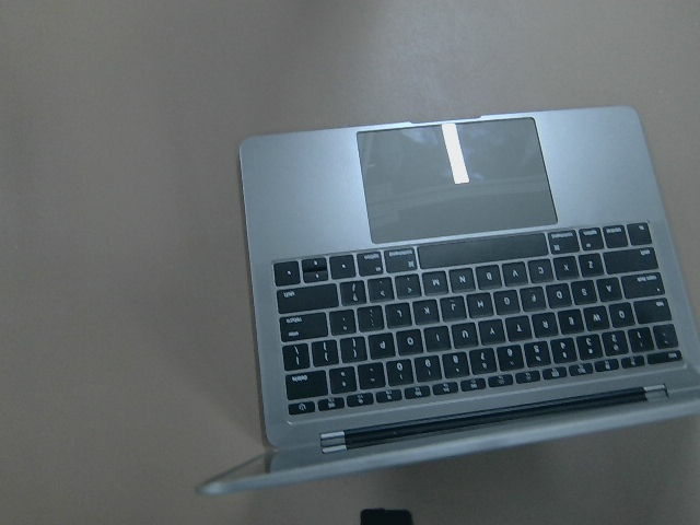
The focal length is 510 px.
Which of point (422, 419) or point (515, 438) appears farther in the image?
point (422, 419)

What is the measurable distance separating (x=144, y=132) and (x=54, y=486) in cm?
24.2

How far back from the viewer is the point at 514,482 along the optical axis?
0.335 metres

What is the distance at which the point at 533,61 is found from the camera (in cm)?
40.5

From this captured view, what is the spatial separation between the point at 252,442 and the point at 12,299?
18.6cm

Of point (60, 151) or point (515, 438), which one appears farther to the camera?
point (60, 151)

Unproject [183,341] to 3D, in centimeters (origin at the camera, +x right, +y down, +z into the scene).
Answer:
(-11.1, 5.1, 33.9)

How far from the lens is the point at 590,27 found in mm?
416

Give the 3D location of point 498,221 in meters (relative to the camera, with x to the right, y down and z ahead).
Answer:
(0.105, -0.031, 0.363)

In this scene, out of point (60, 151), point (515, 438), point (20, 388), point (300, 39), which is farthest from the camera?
point (300, 39)

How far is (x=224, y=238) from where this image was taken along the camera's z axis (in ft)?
1.168

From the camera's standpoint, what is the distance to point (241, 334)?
0.343 metres

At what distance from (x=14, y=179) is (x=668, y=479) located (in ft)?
1.623

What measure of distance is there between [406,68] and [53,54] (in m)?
0.265

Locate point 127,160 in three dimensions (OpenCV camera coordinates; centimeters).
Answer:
(-15.9, -7.5, 36.3)

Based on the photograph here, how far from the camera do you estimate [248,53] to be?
1.274ft

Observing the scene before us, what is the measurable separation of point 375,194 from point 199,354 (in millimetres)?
163

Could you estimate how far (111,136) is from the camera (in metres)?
0.366

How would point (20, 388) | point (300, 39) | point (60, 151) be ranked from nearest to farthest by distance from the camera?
point (20, 388)
point (60, 151)
point (300, 39)

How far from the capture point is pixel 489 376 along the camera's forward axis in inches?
13.40

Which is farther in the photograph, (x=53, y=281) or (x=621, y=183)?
(x=621, y=183)

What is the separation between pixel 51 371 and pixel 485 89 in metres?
0.369

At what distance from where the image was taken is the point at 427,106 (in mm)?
389
